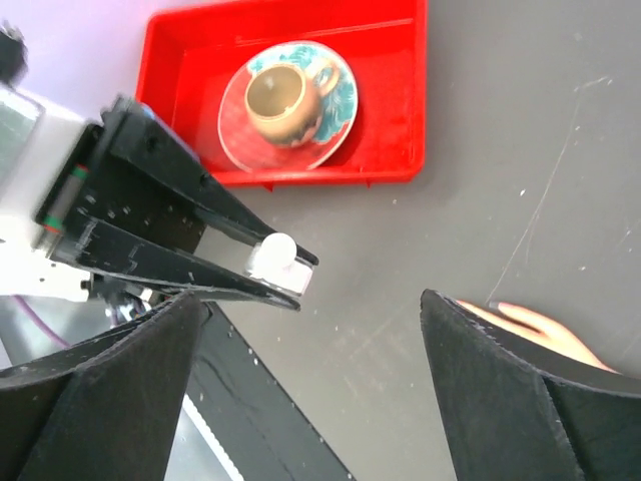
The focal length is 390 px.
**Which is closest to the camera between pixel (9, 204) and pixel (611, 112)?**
pixel (9, 204)

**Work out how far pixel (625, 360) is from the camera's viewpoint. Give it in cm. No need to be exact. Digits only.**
43

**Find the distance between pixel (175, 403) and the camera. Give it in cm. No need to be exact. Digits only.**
12

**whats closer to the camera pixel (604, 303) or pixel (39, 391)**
pixel (39, 391)

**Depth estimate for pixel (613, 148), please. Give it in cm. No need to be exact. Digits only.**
48

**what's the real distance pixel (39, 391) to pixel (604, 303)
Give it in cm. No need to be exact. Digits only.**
54

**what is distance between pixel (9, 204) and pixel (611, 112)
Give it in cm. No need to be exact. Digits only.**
61

